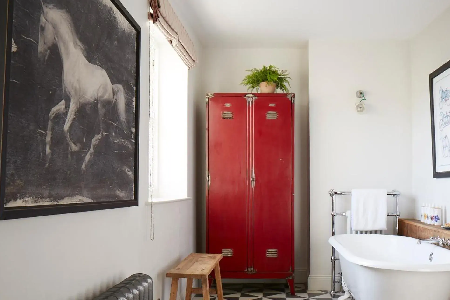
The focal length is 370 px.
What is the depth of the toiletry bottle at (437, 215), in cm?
342.2
